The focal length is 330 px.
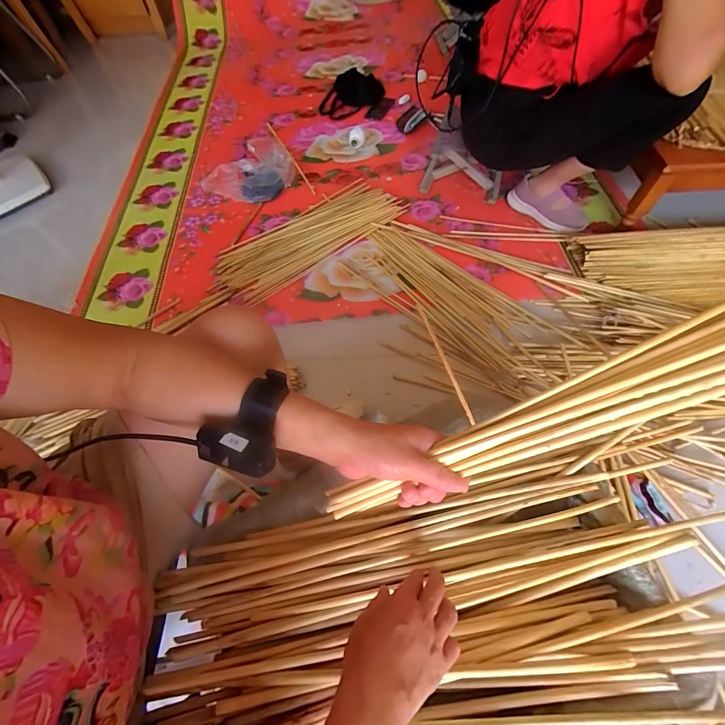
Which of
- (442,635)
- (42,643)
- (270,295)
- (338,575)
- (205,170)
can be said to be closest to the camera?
(42,643)

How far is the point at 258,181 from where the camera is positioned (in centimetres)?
120.3

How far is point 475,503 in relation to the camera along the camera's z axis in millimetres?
435

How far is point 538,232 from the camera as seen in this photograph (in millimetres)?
1056

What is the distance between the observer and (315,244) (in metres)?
1.07

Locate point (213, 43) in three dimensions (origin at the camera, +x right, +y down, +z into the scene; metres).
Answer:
(-0.812, -1.734, 1.816)

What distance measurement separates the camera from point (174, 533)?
0.42m

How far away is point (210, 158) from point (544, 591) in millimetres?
1693

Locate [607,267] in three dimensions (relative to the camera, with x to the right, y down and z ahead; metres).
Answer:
(0.688, -0.267, 0.936)

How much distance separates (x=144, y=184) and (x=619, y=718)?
1.84 m

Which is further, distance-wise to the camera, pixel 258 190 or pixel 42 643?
pixel 258 190

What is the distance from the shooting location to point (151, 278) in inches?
42.54

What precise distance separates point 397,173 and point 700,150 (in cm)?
83.5

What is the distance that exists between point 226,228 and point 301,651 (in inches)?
47.53

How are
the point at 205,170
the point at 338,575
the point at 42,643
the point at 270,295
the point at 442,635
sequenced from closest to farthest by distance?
the point at 42,643 → the point at 442,635 → the point at 338,575 → the point at 270,295 → the point at 205,170

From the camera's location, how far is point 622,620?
0.38m

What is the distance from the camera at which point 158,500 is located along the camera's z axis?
0.40 m

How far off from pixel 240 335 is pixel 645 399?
15.44 inches

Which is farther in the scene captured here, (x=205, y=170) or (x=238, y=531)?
(x=205, y=170)

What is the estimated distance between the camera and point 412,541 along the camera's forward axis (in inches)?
17.26

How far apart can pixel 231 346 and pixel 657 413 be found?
409 mm

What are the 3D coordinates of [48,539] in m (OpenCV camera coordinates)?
(-0.220, 0.124, 0.234)
